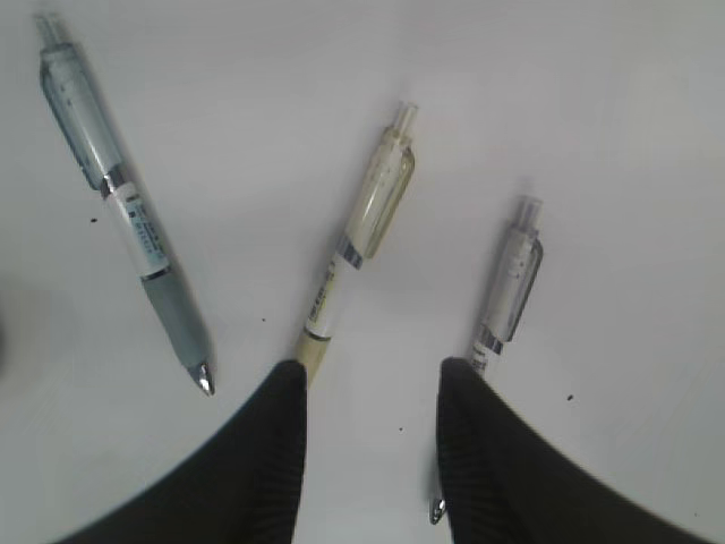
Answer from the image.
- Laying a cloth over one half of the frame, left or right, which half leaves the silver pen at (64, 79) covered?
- left
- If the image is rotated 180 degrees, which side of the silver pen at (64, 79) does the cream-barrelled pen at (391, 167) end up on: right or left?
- left
